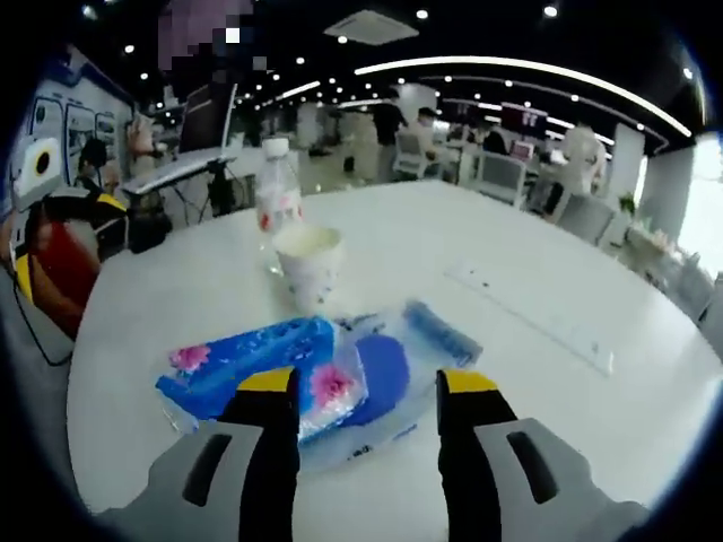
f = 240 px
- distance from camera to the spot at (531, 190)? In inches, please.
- 84.6 in.
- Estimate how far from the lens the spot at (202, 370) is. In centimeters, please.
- 13.2 cm.
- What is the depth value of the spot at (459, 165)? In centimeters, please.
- 300.1 cm.
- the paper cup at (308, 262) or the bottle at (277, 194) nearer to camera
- The paper cup.
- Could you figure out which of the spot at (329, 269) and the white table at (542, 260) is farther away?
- The white table at (542, 260).
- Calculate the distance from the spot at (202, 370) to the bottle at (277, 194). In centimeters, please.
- 19.9 cm.
